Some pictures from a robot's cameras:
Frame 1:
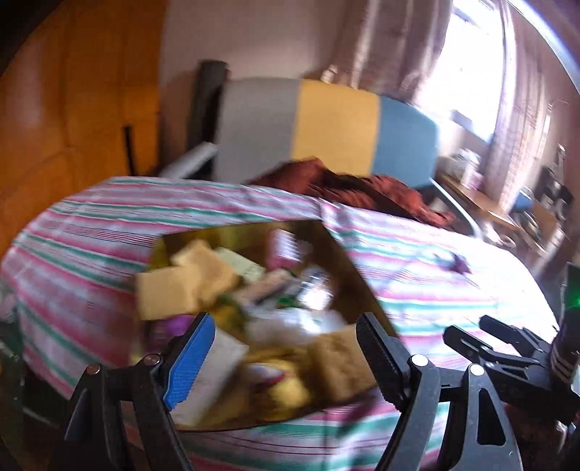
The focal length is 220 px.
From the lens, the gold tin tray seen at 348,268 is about 30.8 centimeters away.
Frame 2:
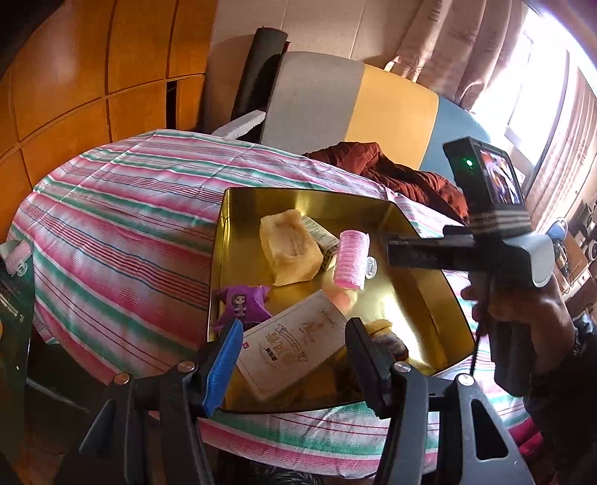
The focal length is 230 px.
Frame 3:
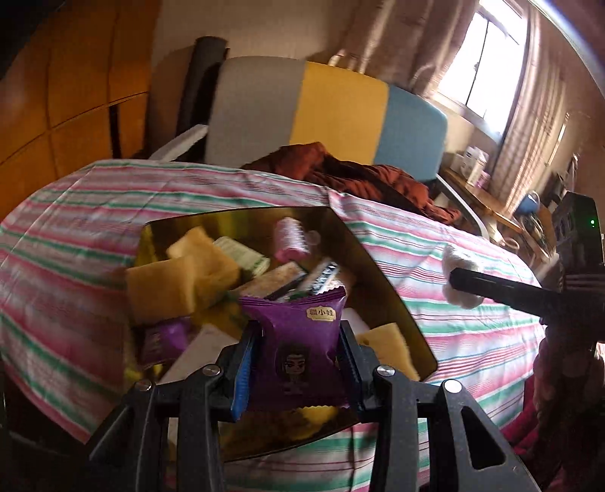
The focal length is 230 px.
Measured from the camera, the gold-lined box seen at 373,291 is 28.0 centimeters away.
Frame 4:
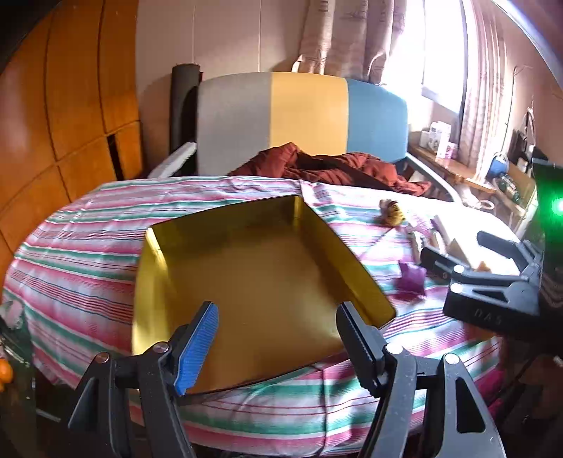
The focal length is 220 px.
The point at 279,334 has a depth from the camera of 24.1 centimeters.
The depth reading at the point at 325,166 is 65.8 centimeters.
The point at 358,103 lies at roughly 85.5 centimeters from the camera.
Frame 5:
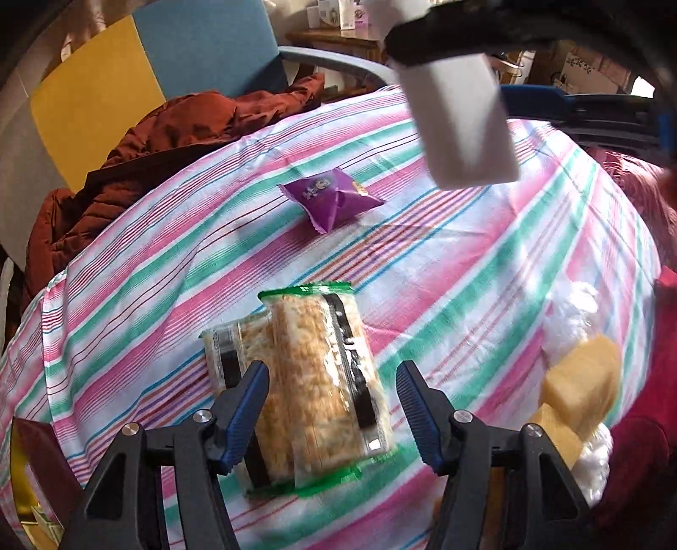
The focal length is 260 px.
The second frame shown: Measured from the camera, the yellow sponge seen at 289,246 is 25.3 centimeters away.
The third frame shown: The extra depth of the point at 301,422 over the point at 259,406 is 5.0 centimeters.
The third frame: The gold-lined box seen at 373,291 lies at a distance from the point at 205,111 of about 106.7 centimeters.
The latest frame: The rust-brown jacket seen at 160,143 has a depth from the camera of 27.5 centimeters.
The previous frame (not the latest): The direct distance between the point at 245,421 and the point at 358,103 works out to 120.9 centimeters.
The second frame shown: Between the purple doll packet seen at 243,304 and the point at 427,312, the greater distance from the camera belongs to the point at 427,312.
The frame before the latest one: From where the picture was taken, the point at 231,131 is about 93.7 centimeters away.
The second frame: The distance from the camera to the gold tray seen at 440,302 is 25.4 centimeters.
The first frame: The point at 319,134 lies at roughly 90.5 centimeters from the camera.
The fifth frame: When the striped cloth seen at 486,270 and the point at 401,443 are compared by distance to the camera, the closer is the point at 401,443.
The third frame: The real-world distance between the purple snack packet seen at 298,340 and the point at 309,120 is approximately 98.8 centimeters.
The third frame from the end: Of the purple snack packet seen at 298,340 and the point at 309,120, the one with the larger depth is the point at 309,120.
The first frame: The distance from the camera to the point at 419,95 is 79.5 centimeters.
